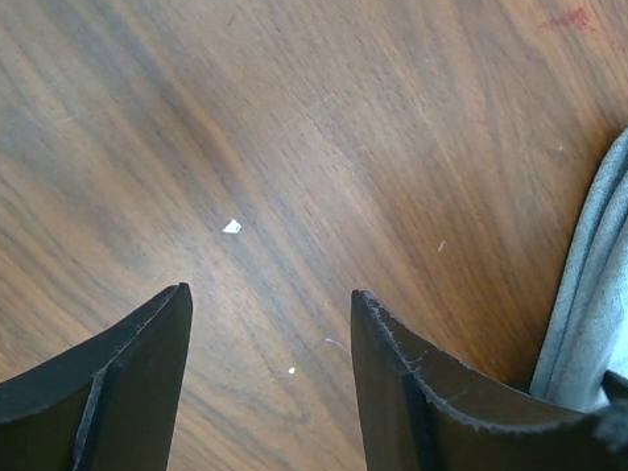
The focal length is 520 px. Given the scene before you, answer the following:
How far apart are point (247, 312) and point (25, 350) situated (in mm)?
108

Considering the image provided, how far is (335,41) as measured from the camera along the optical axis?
0.226m

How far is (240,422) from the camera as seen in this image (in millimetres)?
283

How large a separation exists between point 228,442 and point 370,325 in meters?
0.202

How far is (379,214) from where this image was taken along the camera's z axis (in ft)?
0.847

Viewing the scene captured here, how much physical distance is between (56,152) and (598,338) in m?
0.282

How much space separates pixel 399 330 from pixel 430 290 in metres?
0.172

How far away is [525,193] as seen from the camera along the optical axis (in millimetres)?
271

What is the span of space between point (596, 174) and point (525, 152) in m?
0.042

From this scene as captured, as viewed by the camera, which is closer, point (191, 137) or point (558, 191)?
point (191, 137)

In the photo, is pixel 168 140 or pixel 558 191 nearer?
pixel 168 140

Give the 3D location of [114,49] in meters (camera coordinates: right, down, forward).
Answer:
(-0.084, -0.078, 0.210)

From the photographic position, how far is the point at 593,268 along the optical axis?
274mm

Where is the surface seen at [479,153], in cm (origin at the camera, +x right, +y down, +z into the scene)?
(8.3, -4.1, 25.8)

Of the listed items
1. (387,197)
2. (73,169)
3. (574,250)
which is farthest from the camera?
(574,250)

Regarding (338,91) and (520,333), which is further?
(520,333)

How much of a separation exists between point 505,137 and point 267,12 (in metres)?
0.132

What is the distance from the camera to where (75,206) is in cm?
22.7

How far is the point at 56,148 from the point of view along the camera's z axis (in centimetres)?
21.8

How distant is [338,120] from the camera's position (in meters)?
0.238

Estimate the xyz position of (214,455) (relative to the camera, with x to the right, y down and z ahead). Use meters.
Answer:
(-0.055, 0.122, 0.287)

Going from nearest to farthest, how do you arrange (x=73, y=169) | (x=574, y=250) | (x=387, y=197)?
(x=73, y=169), (x=387, y=197), (x=574, y=250)

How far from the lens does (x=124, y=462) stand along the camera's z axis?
91 millimetres
